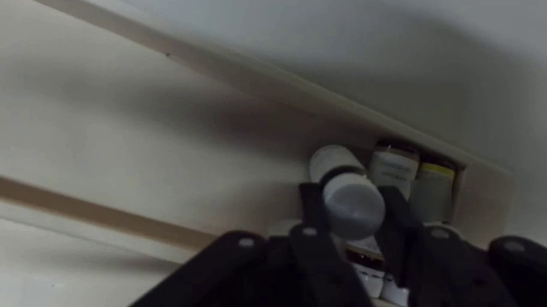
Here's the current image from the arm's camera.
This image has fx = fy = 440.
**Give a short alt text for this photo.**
Dark gripper reaching into a pale drawer or shelf

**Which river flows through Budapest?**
The Danube

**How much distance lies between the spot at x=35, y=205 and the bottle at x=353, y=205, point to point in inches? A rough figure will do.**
The 3D distance between the spot at x=35, y=205 and the bottle at x=353, y=205 comes to 5 inches.

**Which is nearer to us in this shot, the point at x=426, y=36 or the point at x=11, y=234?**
When the point at x=426, y=36 and the point at x=11, y=234 are compared by distance to the camera, the closer is the point at x=11, y=234.

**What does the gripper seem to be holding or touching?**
It seems to be at a small container with a rounded white top.

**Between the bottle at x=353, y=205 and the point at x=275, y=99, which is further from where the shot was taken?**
Out of the point at x=275, y=99 and the bottle at x=353, y=205, the one further from the camera is the point at x=275, y=99.

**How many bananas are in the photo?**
None

